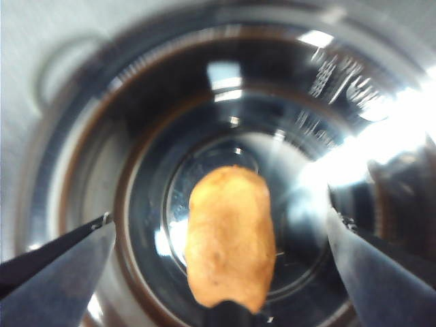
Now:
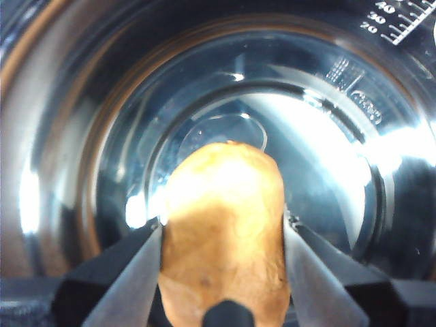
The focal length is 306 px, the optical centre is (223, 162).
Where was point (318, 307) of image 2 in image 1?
on the gripper
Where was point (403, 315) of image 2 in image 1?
on the gripper
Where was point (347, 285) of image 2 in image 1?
on the gripper
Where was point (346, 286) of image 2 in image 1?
on the gripper
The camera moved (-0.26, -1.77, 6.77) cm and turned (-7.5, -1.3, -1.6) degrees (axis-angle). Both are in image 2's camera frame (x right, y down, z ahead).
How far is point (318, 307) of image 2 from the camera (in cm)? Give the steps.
Match in image 1: it moves with the camera, so can't triangulate
Estimated depth ≈ 10.1 cm
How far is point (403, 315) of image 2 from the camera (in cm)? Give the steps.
Match in image 1: it moves with the camera, so can't triangulate
Estimated depth ≈ 6.5 cm
